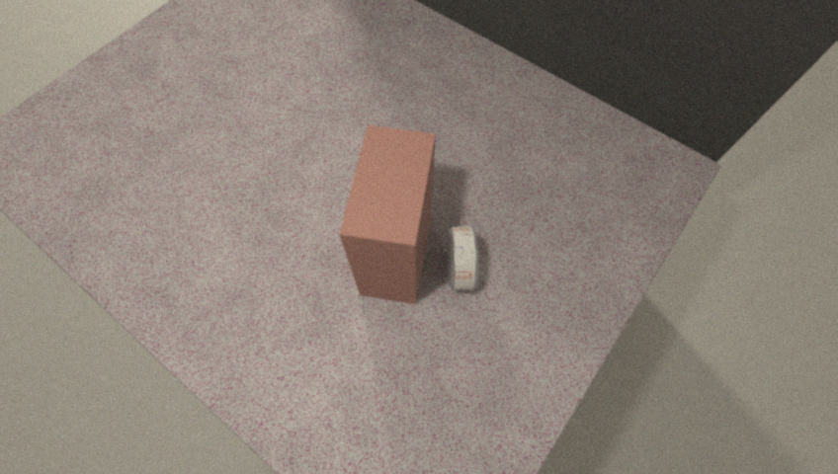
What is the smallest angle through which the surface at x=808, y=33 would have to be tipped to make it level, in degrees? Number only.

90

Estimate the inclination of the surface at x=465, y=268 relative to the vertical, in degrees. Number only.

50

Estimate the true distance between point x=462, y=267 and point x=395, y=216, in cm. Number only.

14.6

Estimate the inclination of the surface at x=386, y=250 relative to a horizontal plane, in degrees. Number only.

90

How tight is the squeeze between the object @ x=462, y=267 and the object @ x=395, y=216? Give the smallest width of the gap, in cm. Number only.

2.9

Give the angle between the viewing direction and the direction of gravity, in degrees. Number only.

25

